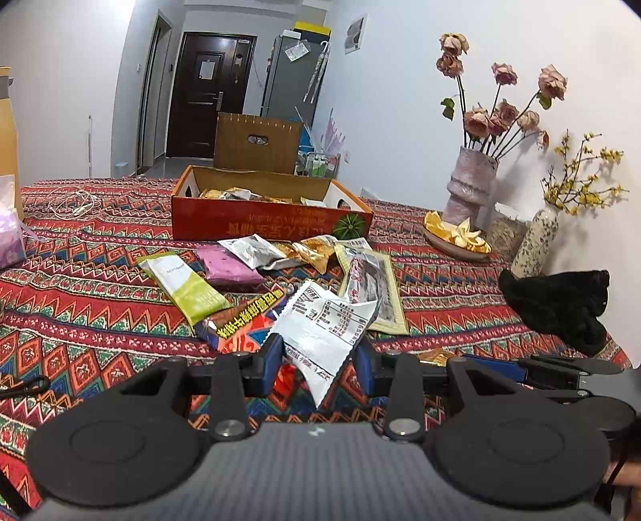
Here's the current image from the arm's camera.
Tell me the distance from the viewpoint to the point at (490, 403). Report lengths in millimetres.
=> about 63 millimetres
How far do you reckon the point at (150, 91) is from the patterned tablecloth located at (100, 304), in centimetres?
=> about 393.5 centimetres
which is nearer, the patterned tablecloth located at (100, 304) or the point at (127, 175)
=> the patterned tablecloth located at (100, 304)
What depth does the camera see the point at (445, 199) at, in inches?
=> about 41.6 inches
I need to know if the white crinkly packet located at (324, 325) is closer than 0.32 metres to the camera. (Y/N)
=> Y
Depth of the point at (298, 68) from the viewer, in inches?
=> about 100.8 inches
